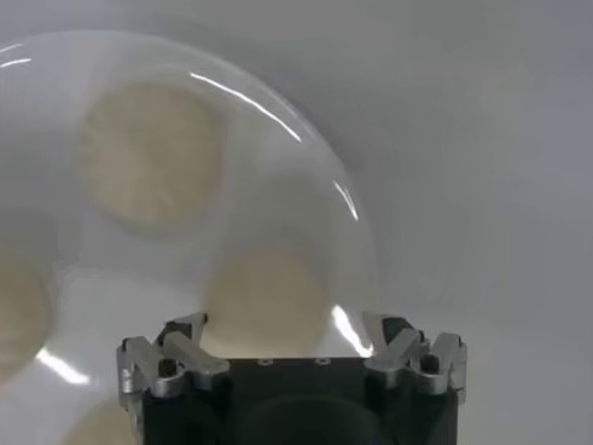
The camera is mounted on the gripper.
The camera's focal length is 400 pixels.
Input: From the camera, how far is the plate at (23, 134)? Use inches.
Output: 8.4 inches
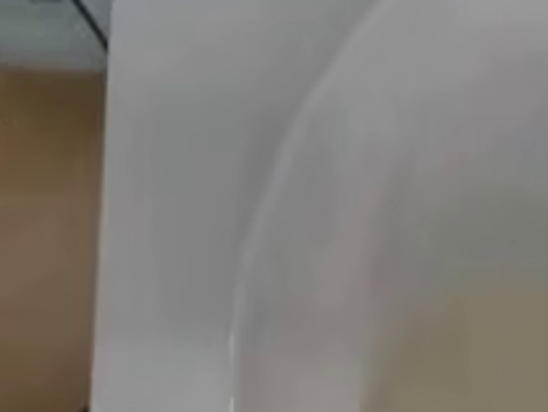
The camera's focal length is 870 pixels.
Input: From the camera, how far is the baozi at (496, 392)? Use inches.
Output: 9.7 inches
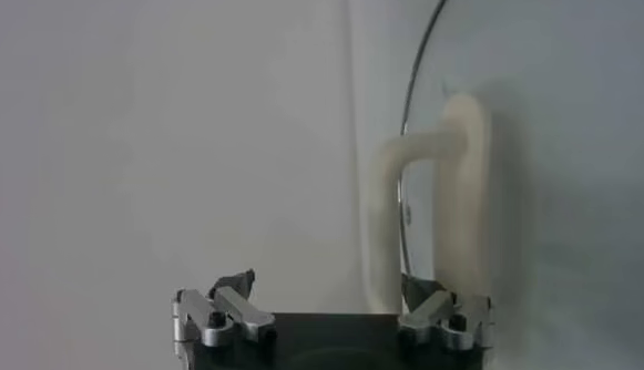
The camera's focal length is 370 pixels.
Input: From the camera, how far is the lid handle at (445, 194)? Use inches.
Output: 7.9 inches
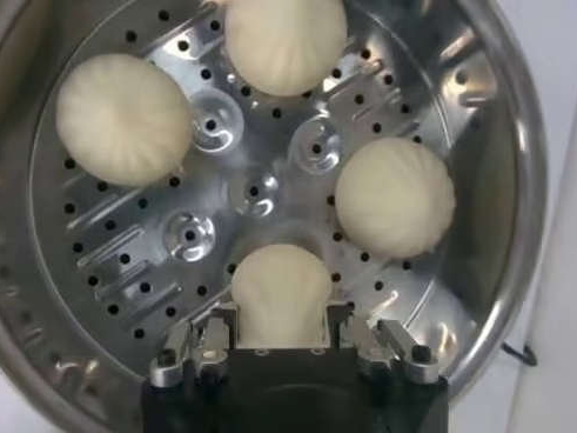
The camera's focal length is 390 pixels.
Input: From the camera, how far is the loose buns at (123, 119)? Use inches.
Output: 7.9 inches
